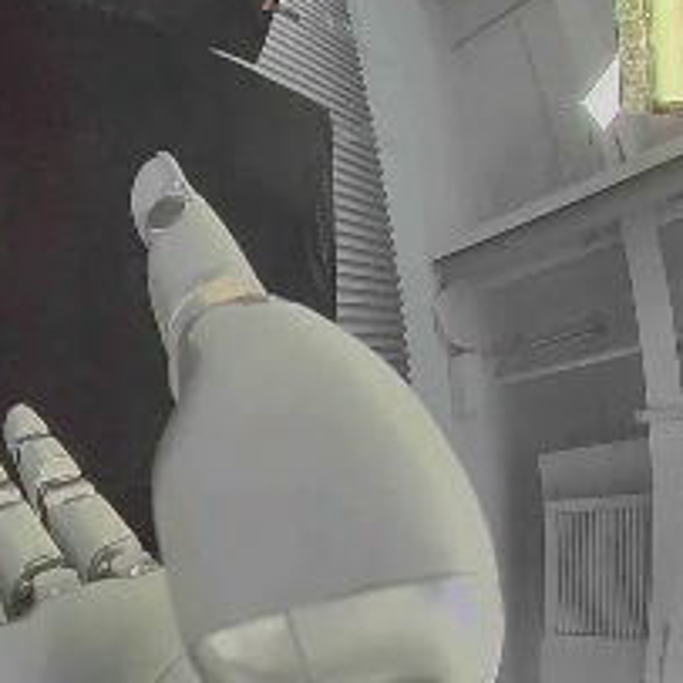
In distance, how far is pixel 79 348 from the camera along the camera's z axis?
2.242ft

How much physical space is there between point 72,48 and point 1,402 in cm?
55.2

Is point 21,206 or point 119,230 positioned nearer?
point 21,206

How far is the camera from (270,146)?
1.080 m

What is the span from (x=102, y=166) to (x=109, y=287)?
18.7cm

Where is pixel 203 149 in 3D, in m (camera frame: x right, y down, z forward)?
(-0.284, -0.334, 0.912)

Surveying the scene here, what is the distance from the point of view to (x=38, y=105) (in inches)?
24.58

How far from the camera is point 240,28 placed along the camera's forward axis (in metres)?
0.983

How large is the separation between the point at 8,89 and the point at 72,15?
0.196m

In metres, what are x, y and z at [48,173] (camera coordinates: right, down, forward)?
(-0.491, -0.238, 0.643)

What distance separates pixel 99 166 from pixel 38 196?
0.130 meters

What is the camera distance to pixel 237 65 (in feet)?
3.309

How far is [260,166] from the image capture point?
1.047 meters

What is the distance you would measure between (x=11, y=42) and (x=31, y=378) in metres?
0.498

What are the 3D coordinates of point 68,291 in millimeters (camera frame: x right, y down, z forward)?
(-458, -68, 672)

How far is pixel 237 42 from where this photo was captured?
0.989 m

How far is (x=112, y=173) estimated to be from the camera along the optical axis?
0.740m

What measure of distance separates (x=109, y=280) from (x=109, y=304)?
0.035m

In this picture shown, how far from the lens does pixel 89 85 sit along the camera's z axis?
0.703 metres
